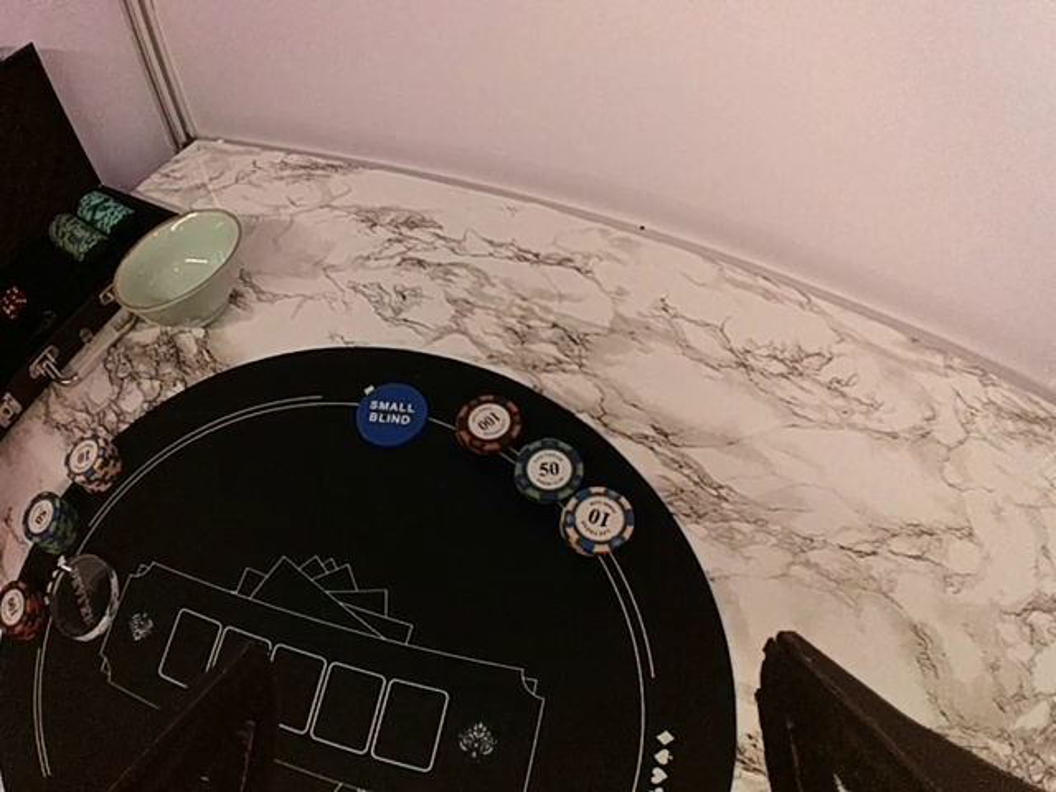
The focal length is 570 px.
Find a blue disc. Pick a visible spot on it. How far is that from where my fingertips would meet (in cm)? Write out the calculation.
Where the fingertips would meet: at (521, 680), depth ~ 9.4 cm
Blue disc: at (393, 411), depth ~ 37.4 cm
Forward = object depth - fingertip depth = 37.4 - 9.4 = 28.0 cm
Right of the fingertips ~ -8.2 cm
Down from the fingertips ~ -3.9 cm
Straight-line distance = sqrt(forward**2 + right**2 + down**2) = sqrt(28.0**2 + (-8.2)**2 + (-3.9)**2) = 29.4 cm
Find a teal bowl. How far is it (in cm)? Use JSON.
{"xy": [177, 276], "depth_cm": 43.1}
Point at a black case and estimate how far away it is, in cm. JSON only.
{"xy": [45, 169], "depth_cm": 46.8}
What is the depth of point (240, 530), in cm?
32.6
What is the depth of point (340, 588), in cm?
30.7
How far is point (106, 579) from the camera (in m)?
0.294
